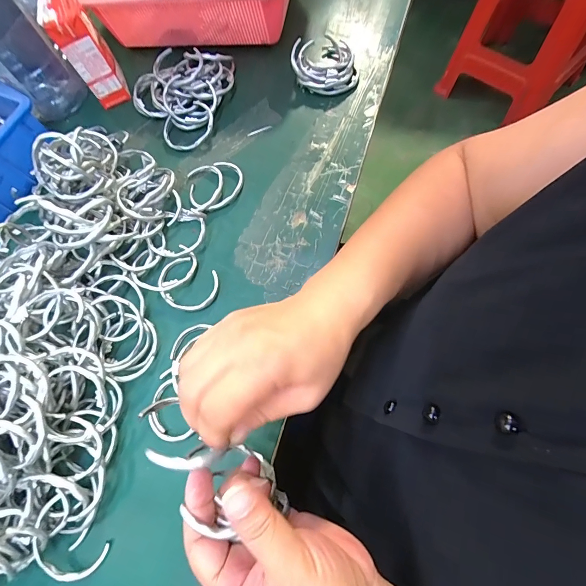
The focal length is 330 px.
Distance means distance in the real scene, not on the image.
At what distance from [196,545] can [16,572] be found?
0.202 meters

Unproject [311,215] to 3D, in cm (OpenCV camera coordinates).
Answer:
(1.9, -8.4, 36.0)

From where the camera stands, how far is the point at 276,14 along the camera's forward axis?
41.1cm

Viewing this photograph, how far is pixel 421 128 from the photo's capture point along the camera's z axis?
1227mm

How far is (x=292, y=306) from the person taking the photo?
215 millimetres

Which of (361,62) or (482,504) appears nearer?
(482,504)

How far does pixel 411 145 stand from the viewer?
1.203 m

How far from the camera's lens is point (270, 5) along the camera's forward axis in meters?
0.395

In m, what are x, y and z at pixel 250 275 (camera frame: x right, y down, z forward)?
(-0.045, -0.019, 0.343)

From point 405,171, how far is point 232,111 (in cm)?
92.4

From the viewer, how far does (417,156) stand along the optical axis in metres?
1.199

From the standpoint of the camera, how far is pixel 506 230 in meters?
0.206

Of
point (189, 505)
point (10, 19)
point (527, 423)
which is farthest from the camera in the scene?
point (10, 19)

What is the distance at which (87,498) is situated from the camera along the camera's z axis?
266 mm

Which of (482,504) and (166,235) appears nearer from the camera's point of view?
(482,504)

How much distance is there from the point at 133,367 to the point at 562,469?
1.032 feet

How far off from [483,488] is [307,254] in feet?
0.780

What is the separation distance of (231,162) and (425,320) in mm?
292

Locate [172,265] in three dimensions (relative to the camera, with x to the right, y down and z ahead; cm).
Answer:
(-12.9, -3.0, 34.9)

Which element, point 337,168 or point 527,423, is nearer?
point 527,423

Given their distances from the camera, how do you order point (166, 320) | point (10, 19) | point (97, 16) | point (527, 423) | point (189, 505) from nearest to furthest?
point (527, 423)
point (189, 505)
point (166, 320)
point (10, 19)
point (97, 16)

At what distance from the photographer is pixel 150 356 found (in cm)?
31.4

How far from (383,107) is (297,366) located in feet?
4.162
